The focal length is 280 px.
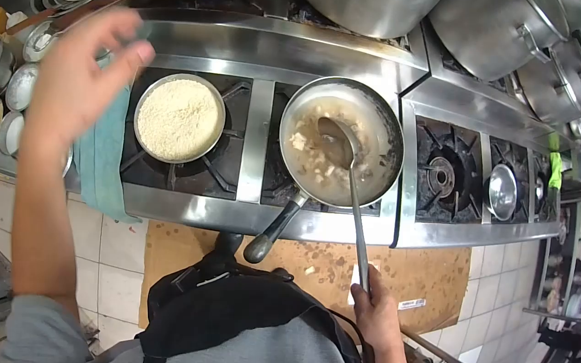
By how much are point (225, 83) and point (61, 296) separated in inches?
22.60

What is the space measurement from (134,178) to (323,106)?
46.5 cm

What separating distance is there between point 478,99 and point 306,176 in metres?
0.675

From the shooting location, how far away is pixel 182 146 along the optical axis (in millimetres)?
569

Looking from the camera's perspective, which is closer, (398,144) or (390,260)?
(398,144)

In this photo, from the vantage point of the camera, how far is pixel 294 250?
136.1cm

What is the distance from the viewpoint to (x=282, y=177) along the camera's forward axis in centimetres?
64.1

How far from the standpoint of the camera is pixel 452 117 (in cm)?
77.7

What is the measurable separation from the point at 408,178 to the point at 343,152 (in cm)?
23.0

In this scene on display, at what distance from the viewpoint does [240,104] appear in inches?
25.44

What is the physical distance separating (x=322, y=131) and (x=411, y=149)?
29.6 centimetres

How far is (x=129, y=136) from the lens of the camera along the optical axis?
1.894 ft

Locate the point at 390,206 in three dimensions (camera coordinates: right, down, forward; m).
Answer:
(0.259, 0.069, 0.696)

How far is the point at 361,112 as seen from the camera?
0.649 metres

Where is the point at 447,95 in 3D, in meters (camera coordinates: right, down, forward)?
(0.512, -0.251, 0.767)

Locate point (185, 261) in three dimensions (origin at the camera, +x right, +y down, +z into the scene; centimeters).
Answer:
(-47.2, 37.8, 120.4)

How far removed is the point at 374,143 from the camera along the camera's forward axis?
2.154ft

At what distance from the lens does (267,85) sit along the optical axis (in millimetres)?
662

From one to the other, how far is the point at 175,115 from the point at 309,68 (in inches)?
13.56
